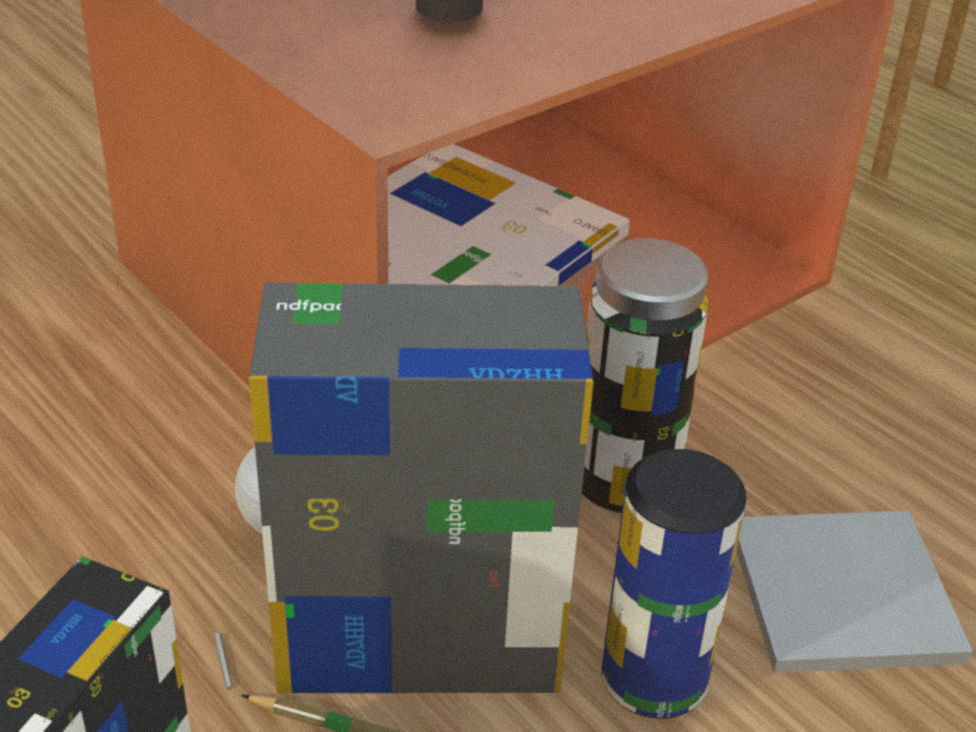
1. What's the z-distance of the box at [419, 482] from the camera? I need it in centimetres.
60.3 cm
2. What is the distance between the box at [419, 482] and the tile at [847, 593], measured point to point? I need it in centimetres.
26.6 cm
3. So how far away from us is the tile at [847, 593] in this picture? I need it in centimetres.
74.0 cm
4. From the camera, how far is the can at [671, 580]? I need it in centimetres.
62.0 cm
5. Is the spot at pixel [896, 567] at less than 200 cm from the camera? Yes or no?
yes
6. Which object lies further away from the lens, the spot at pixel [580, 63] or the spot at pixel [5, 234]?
the spot at pixel [5, 234]
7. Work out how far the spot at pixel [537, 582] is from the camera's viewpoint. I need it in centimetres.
64.4 cm
